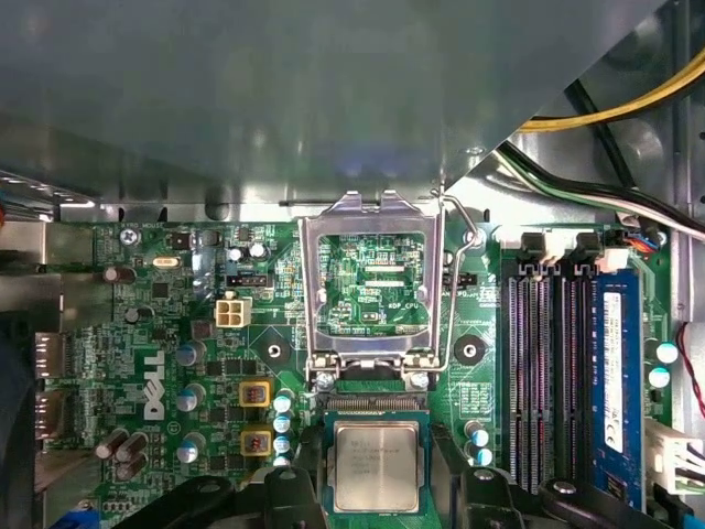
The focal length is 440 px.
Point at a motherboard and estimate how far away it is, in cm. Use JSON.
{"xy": [199, 382], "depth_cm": 16.7}
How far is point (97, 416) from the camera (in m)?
0.166
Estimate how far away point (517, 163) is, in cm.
16.0
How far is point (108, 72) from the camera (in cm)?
6.3
